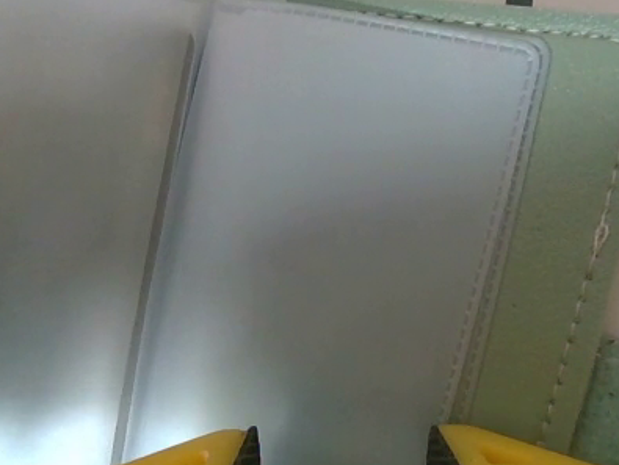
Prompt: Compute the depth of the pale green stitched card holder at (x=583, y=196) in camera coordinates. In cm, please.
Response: 8.1

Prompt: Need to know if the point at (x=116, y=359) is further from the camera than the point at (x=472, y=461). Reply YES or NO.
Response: YES

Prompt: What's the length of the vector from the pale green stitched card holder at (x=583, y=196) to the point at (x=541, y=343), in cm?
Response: 2.1

